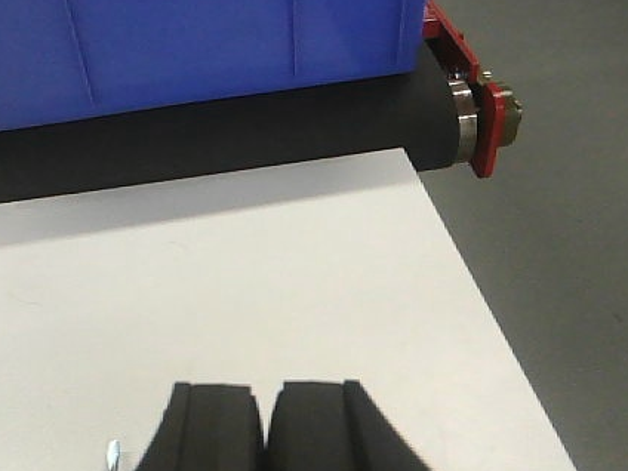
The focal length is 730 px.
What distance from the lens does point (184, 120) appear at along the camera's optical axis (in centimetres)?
69.0

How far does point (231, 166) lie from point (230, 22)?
129mm

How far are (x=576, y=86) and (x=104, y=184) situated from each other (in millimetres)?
1837

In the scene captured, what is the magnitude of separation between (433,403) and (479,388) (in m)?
0.033

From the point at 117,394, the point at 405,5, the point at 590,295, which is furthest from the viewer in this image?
the point at 590,295

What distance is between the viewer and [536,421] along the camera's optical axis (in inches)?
18.74

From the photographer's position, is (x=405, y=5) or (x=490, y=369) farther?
(x=405, y=5)

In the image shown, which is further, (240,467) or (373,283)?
(373,283)

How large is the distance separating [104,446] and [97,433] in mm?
12

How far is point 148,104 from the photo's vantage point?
681 mm

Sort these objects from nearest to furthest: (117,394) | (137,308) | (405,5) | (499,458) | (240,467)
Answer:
(240,467) < (499,458) < (117,394) < (137,308) < (405,5)

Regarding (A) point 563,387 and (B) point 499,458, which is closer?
(B) point 499,458

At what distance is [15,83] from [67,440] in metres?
0.333

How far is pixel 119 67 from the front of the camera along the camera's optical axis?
64.9cm

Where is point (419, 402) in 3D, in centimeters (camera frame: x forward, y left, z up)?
(48.8, -6.9, -11.0)

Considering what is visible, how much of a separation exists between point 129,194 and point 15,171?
0.345ft

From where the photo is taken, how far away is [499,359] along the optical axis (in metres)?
0.514

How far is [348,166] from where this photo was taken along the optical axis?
0.685m

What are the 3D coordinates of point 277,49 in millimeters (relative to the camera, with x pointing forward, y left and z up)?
(673, 33, 171)

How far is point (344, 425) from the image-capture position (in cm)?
10.2

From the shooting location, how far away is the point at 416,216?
0.628 meters

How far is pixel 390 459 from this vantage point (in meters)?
0.093

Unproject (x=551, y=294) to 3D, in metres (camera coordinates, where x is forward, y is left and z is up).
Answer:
(1.569, -0.494, -0.122)
